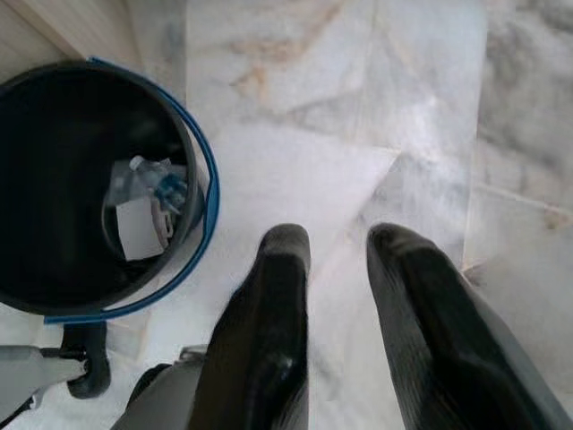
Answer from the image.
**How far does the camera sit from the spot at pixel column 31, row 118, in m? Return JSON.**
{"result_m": 0.465}

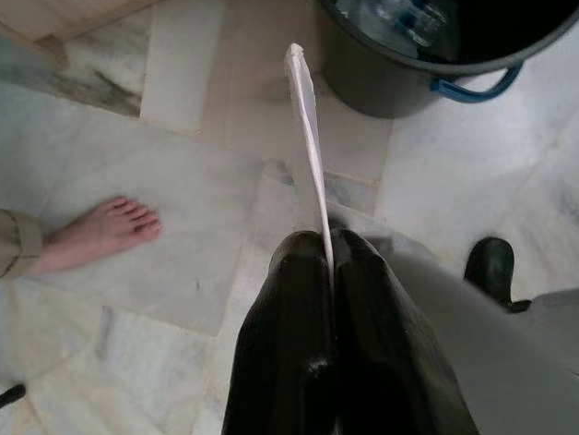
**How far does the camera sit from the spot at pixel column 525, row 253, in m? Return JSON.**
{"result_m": 0.606}

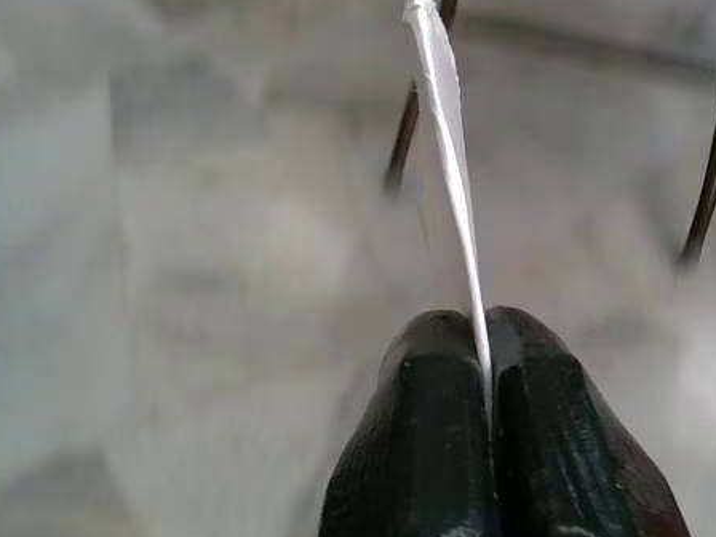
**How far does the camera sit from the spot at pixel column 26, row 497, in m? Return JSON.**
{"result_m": 0.764}

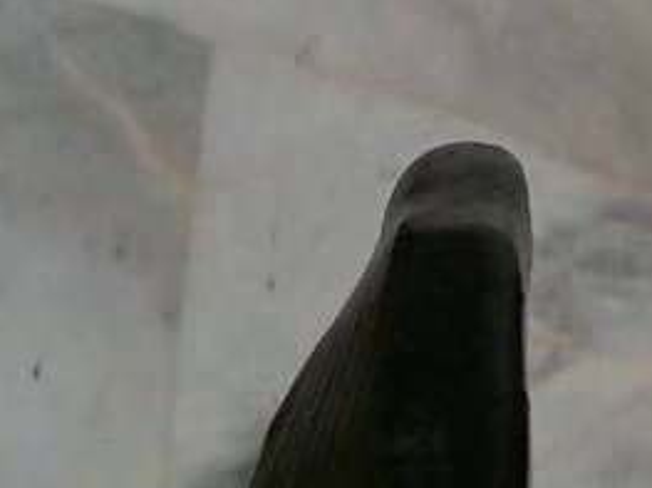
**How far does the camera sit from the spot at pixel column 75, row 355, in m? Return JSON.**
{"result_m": 0.703}

